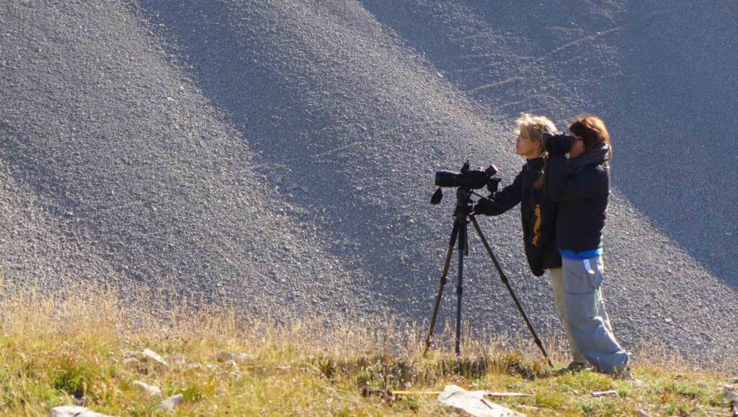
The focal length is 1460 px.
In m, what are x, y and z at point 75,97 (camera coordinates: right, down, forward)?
(-4.75, -1.79, 23.62)

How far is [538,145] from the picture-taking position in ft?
35.5

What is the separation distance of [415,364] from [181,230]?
929 centimetres

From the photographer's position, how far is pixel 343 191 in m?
21.5

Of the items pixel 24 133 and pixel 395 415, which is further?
pixel 24 133

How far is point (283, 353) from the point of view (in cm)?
1138

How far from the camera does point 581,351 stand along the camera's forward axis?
35.1 feet

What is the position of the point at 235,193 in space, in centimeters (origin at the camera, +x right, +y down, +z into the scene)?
(-193, -22, 2108)

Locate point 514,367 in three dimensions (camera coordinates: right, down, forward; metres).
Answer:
(1.08, 1.19, 10.91)

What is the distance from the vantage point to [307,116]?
24.4m

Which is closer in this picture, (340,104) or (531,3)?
(340,104)

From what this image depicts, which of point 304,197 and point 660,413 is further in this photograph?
point 304,197

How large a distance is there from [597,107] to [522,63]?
2.54 metres

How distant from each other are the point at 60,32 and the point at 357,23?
6.54 m

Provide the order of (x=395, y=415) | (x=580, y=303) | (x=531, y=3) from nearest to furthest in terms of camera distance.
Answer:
1. (x=395, y=415)
2. (x=580, y=303)
3. (x=531, y=3)

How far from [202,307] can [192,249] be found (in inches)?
92.3

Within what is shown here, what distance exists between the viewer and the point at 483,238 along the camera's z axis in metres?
11.6

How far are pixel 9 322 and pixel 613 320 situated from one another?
26.9ft

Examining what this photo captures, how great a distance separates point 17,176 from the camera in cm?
2050

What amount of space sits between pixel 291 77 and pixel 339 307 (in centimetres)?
903

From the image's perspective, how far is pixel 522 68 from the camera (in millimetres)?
29922

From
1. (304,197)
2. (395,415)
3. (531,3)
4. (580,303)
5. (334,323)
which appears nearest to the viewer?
(395,415)

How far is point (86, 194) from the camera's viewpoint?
2005 centimetres
